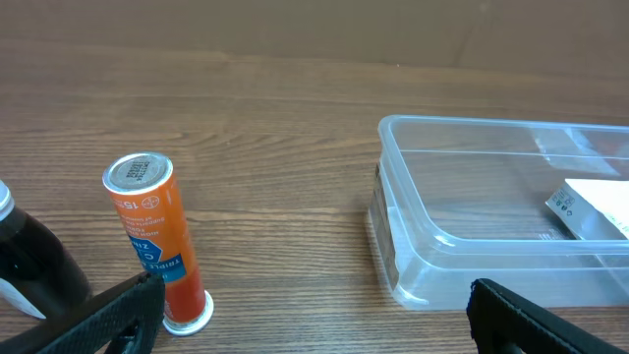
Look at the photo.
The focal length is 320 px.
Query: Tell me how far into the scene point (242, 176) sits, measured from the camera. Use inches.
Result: 13.2 inches
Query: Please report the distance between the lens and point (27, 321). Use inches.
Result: 8.3 inches
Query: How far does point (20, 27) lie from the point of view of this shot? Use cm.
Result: 51.0 centimetres
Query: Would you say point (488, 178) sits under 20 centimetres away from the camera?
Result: no
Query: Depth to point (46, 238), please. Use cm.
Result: 17.6 centimetres
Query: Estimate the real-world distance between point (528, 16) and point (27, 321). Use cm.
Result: 77.9 centimetres
